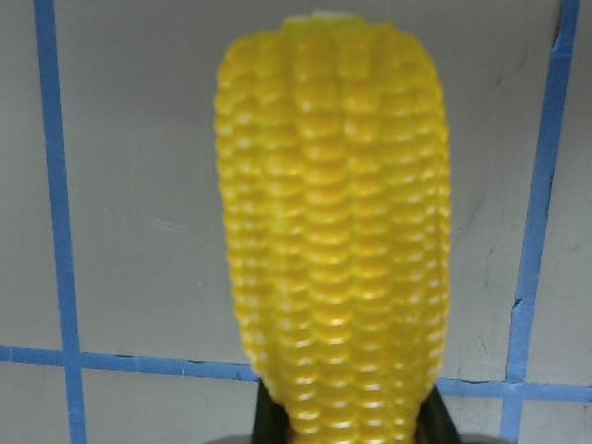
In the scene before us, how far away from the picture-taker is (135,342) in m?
0.34

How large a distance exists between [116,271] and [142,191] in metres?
0.05

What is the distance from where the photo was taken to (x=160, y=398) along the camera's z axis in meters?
0.35

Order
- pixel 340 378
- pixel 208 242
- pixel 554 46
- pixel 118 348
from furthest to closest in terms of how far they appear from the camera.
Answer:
pixel 118 348 > pixel 208 242 > pixel 554 46 > pixel 340 378

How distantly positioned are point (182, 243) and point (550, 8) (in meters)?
0.21

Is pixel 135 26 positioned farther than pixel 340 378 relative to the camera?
Yes

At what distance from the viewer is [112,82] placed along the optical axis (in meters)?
0.29

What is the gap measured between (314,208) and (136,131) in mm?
196

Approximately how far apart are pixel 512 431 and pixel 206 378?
0.549ft

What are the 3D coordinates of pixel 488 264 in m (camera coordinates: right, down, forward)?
(0.095, 0.021, 0.307)

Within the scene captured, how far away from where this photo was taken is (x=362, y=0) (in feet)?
0.89

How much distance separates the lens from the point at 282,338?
0.440 feet

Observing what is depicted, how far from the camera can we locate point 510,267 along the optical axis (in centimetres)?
30.7

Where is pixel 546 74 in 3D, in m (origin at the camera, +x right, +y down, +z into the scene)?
(0.113, -0.067, 0.275)

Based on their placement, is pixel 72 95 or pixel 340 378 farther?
pixel 72 95

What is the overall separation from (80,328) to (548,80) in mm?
268

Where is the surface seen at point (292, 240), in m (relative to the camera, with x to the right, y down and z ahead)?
(-0.001, 0.004, 0.127)

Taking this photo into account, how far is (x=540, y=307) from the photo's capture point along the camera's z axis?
0.31m

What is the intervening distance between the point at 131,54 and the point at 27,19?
0.168 feet

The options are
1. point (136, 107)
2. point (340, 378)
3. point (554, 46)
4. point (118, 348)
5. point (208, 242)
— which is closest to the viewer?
point (340, 378)

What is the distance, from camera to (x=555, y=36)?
270mm

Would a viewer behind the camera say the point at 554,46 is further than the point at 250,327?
Yes

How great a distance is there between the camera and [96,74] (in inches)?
11.43
